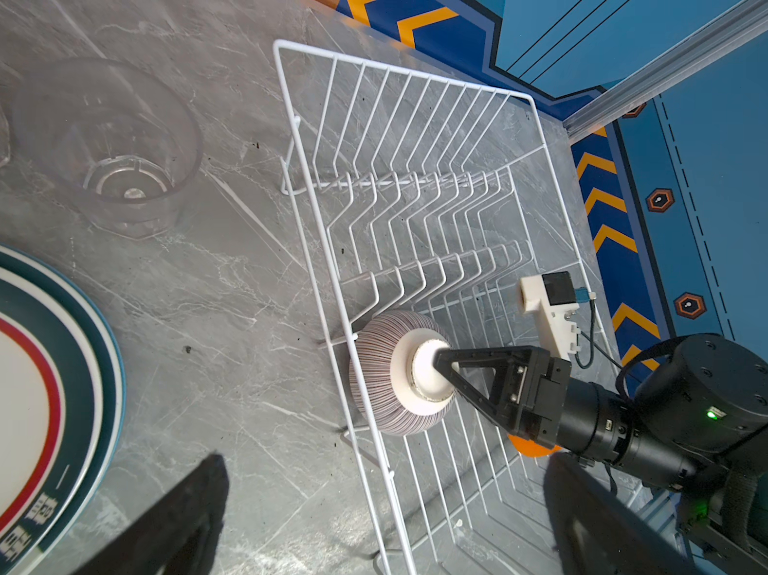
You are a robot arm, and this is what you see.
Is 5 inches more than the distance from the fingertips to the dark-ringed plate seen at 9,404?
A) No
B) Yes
A) No

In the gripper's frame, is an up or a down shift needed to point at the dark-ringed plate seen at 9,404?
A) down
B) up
A) down

